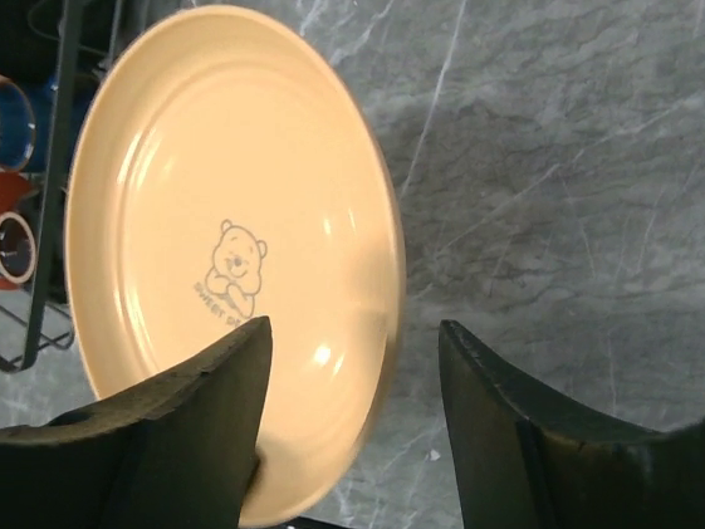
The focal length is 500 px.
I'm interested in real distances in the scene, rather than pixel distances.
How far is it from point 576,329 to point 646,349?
3.9 centimetres

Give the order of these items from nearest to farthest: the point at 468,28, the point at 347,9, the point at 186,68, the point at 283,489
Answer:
the point at 283,489 → the point at 186,68 → the point at 468,28 → the point at 347,9

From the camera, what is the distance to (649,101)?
10.12 inches

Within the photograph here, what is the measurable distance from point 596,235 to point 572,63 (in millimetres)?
97

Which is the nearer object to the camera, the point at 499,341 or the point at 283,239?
the point at 283,239

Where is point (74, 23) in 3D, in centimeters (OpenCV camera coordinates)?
(-15.5, -13.5, 28.0)

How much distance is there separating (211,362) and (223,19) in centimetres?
12.5

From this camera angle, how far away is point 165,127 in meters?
0.22

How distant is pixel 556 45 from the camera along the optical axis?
27.3 cm

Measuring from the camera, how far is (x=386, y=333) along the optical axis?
15.9 cm

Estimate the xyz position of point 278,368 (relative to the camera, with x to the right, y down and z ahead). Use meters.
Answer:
(-0.030, 0.042, 0.201)

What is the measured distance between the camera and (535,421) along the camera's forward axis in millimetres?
73

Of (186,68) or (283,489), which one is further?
(186,68)

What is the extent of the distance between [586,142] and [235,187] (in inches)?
7.70

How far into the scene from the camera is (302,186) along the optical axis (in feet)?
0.60

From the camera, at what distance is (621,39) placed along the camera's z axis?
10.20 inches

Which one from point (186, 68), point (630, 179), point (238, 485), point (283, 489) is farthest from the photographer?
point (630, 179)

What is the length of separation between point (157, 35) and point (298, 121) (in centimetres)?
6.6

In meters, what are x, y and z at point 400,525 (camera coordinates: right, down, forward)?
(0.035, 0.193, 0.360)

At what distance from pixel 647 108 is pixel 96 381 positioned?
31.2 centimetres

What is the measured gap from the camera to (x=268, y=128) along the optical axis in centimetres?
18.8

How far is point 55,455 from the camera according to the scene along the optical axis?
0.05m

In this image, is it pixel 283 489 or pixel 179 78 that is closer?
pixel 283 489
